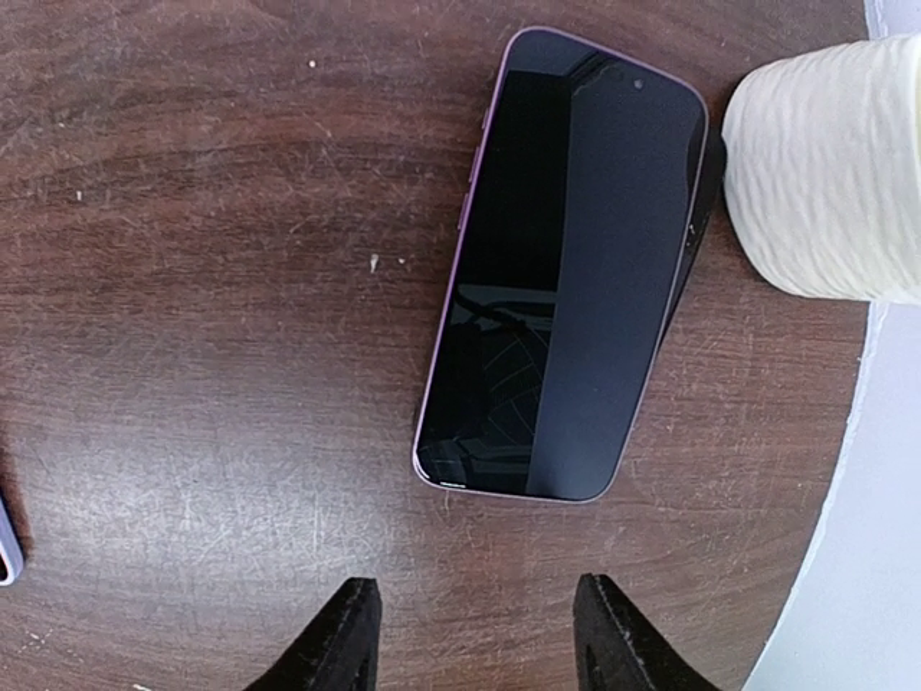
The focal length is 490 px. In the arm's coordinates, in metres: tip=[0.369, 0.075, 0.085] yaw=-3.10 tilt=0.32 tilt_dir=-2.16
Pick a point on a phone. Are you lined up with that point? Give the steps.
Phone: pixel (577, 244)
Spot straight below the gripper: (438, 487)
Offset right in the picture: about 0.043 m
Offset up in the picture: about 0.075 m
Picture right, in the arm's axes = (cos(yaw), sin(yaw)) = (cos(-3.10), sin(-3.10)) = (-0.999, -0.042)
Picture up, in the arm's axes = (-sin(yaw), cos(yaw)) = (0.042, -0.999)
Move = offset right * picture right + offset up * picture up = 0.043 * (-0.999, -0.042) + 0.075 * (0.042, -0.999) = (-0.040, -0.077) m
Goal = tip + move = (0.369, 0.075) + (-0.040, -0.077) = (0.329, -0.002) m
Distance to move = sqrt((-0.040)^2 + (-0.077)^2) = 0.087 m
Lined up (within 0.02 m)? 0.087 >= 0.02, so no
